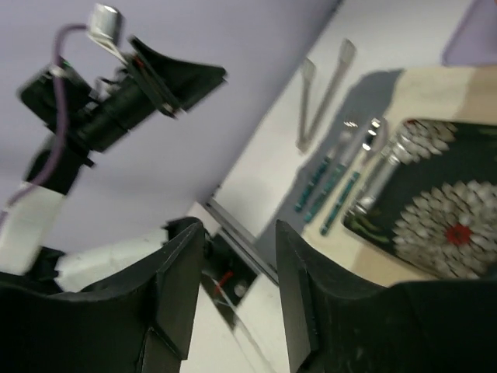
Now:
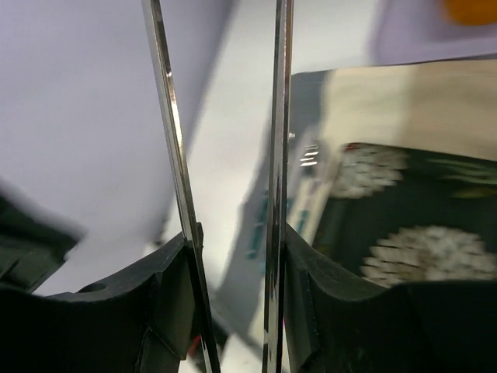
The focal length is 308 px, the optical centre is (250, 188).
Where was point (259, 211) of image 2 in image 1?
[315, 174]
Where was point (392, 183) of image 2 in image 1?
[439, 152]
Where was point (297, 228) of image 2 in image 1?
[345, 187]
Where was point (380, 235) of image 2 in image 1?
[423, 190]
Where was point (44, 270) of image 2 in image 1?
moved
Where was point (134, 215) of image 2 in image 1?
[193, 175]
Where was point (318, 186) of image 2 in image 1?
[373, 155]
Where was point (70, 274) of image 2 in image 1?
[127, 206]
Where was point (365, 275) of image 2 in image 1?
[403, 219]
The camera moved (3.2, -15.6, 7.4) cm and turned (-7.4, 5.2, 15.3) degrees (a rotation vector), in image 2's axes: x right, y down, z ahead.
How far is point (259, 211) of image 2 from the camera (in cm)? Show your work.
In image 1: (315, 174)
Lens distortion: small
With the camera's turn undone = (315, 174) rotated by (7.4, -5.2, -15.3) degrees = (276, 121)
Parallax in y = 121 - 211 = -90 px
Pixels from centre = 121 - 188 = -67 px
Depth = (focal length * move down - pixels from centre * move ahead) / parallax = (308 * (-15.6) - (-67) * 7.4) / (-90) = (-4804.8 - (-495.8)) / (-90) = -4309 / (-90) = 47.9 cm
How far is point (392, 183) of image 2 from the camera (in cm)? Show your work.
In image 1: (439, 152)
Lens distortion: small
With the camera's turn undone = (439, 152) rotated by (7.4, -5.2, -15.3) degrees = (387, 69)
Parallax in y = 69 - 183 = -114 px
Pixels from centre = 69 - 188 = -119 px
Depth = (focal length * move down - pixels from centre * move ahead) / parallax = (308 * (-15.6) - (-119) * 7.4) / (-114) = (-4804.8 - (-880.6)) / (-114) = -3924.2 / (-114) = 34.4 cm
